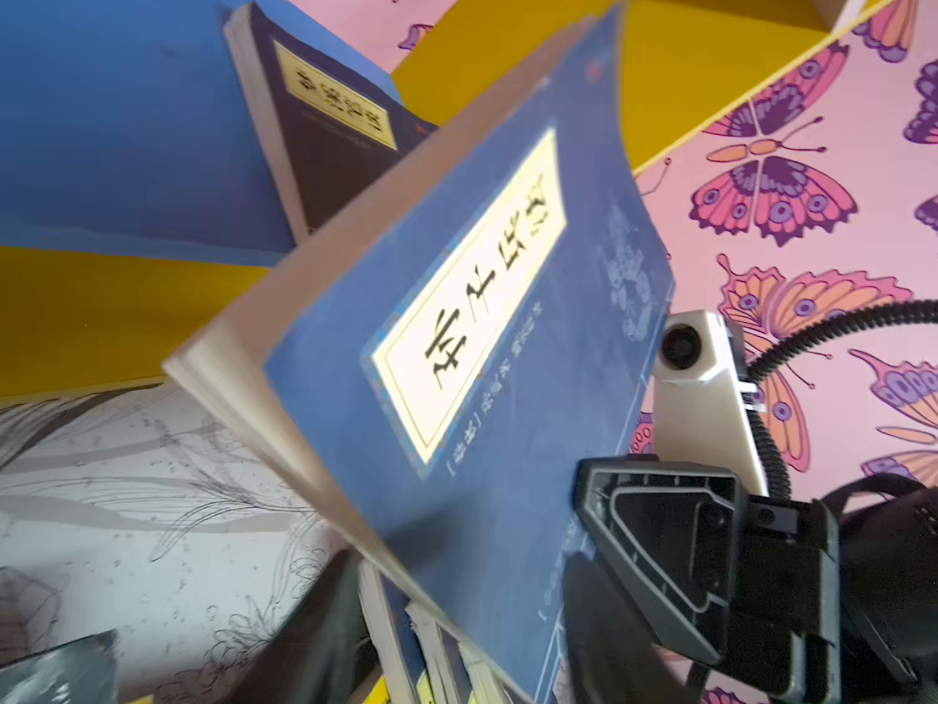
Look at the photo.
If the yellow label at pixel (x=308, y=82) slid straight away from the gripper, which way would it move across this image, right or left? left
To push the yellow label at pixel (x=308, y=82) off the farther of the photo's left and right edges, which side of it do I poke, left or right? left
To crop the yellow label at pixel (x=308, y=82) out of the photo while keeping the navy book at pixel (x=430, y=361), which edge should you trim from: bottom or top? top
